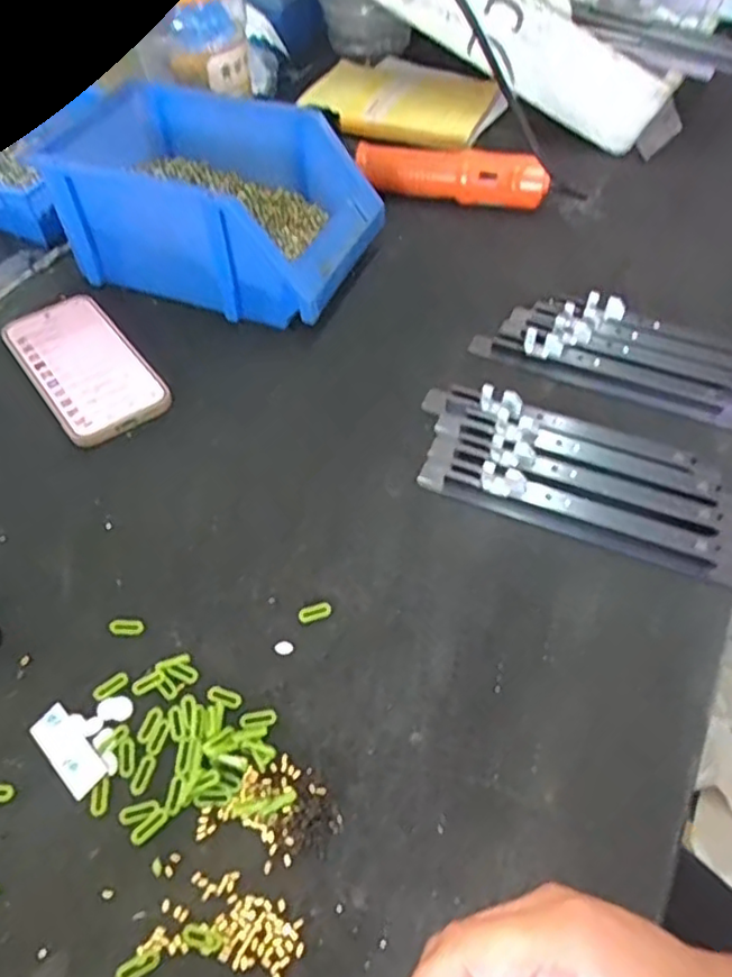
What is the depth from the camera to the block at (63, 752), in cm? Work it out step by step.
Edge pixels: (46, 711), (95, 786)
True size across the view ≈ 4.7 cm
Apparent size = √((95 − 46)² + (786 − 711)²) = 90 px
Focal length ≈ 700 px
Depth = focal length × true size ÷ apparent size = 700 × 4.7 ÷ 90 = 36.6 cm
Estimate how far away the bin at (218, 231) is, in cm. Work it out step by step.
Edge pixels: (35, 155), (372, 243)
True size across the view ≈ 29.8 cm
Apparent size = √((372 − 35)² + (243 − 155)²) = 348 px
Depth = focal length × true size ÷ apparent size = 700 × 29.8 ÷ 348 = 59.9 cm
